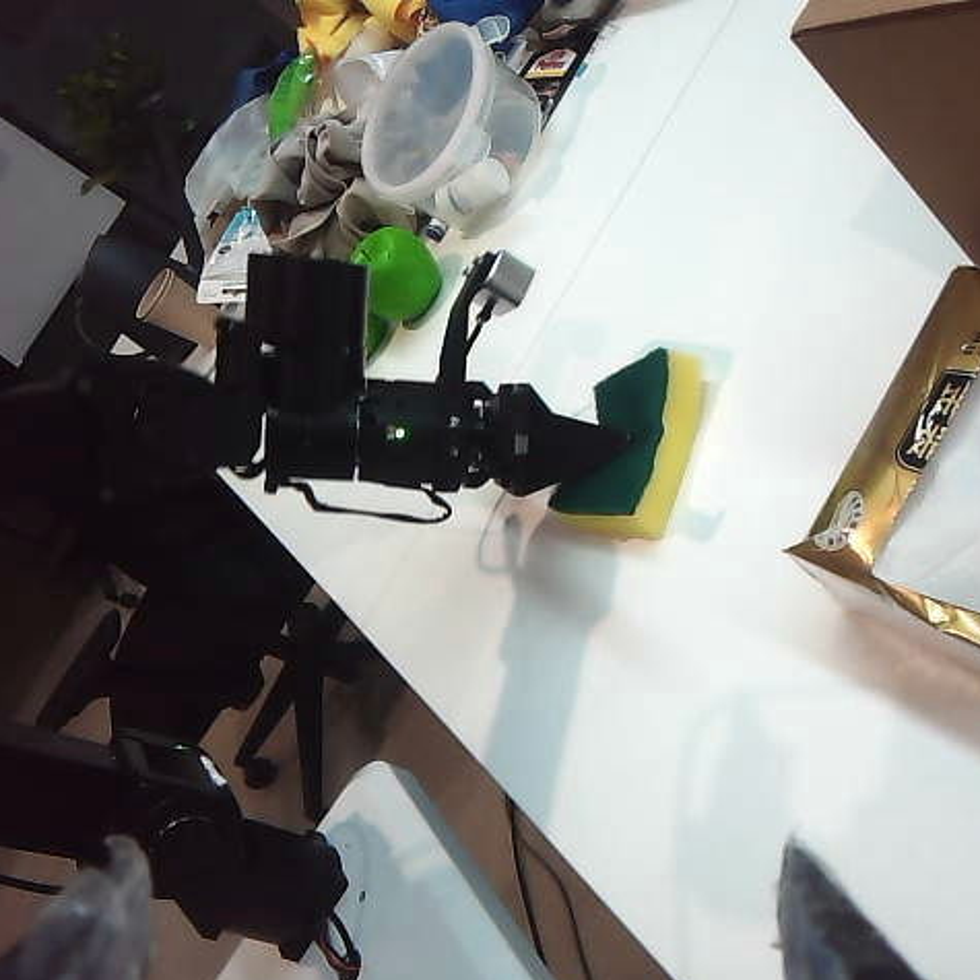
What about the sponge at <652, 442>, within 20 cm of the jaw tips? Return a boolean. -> false
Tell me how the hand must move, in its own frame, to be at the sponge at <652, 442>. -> 5.3 cm to the right, 16.1 cm down, 38.7 cm forward
